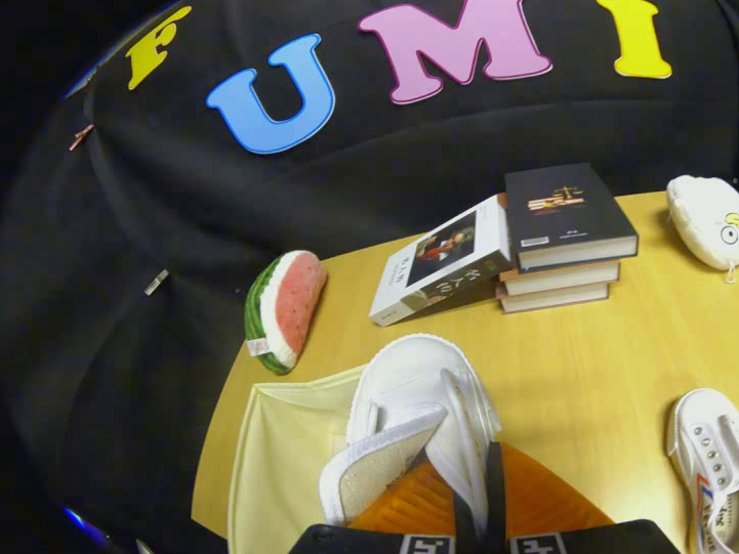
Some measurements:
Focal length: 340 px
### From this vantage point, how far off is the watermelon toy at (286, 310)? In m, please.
Roughly 0.615 meters

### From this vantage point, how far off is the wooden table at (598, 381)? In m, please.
Roughly 0.311 meters

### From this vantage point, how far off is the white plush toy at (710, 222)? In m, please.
Roughly 0.288 meters

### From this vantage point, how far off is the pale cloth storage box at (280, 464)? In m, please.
Roughly 0.326 meters

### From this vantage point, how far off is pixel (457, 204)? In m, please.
Roughly 0.752 meters

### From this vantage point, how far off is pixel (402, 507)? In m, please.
Roughly 0.079 meters

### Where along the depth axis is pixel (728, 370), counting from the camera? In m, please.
Roughly 0.204 meters

